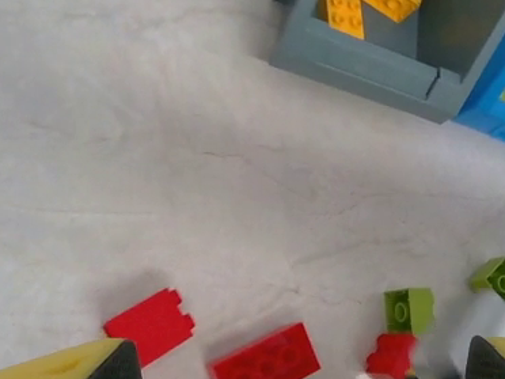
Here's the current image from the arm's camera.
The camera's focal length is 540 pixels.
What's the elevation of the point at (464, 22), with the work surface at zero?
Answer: 67 mm
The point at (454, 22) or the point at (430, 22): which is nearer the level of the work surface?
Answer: The point at (430, 22)
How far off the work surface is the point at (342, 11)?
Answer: 23 mm
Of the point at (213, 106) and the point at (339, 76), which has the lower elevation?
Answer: The point at (213, 106)
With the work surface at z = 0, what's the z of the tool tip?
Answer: 255 mm
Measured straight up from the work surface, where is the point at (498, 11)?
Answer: 103 mm
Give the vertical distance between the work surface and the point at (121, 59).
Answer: 0 mm
